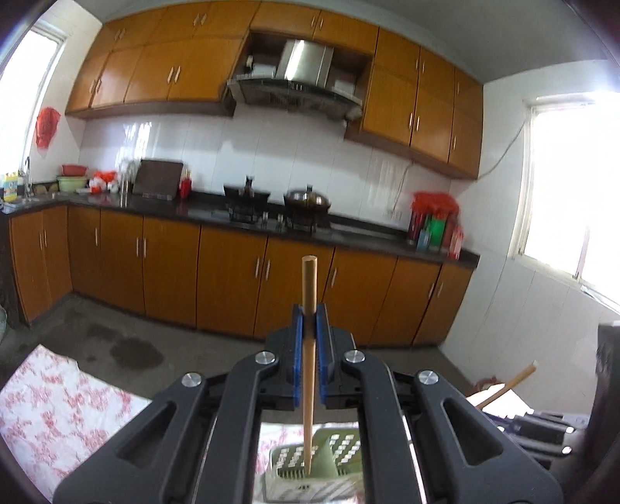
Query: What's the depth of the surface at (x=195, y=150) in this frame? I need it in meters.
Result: approximately 1.533 m
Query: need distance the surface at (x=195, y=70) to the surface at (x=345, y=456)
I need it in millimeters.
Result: approximately 1818 mm
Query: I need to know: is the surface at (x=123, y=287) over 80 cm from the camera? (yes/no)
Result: yes
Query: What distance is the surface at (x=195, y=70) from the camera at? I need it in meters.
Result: approximately 1.060 m
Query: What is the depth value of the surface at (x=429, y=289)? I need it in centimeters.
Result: approximately 146.2 cm
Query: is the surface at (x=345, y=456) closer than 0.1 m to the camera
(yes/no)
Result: no
